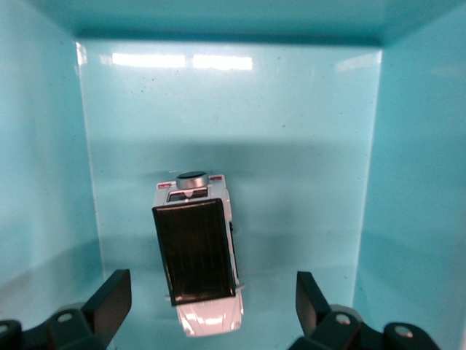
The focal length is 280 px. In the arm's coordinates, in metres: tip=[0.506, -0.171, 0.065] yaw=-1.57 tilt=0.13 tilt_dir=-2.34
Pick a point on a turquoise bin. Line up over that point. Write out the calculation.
Turquoise bin: pixel (325, 106)
Going straight down, the gripper lands at: (215, 264)
Offset right in the image ≈ 0.089 m
Offset up in the image ≈ 0.100 m
Image right, in the arm's axes = (cos(yaw), sin(yaw)) = (cos(-1.57), sin(-1.57)) = (0.001, -1.000)
Image up, in the arm's axes = (-sin(yaw), cos(yaw)) = (1.000, 0.001)
Move = offset right × image right + offset up × image up = 0.089 × (0.001, -1.000) + 0.100 × (1.000, 0.001) = (0.100, -0.089) m
New position = tip + move = (0.506, -0.171) + (0.100, -0.089) = (0.606, -0.260) m
Length of the move = √(0.100² + (-0.089)²) = 0.134 m
Lined up before the move (within 0.02 m)? 0.134 ≥ 0.02, so no
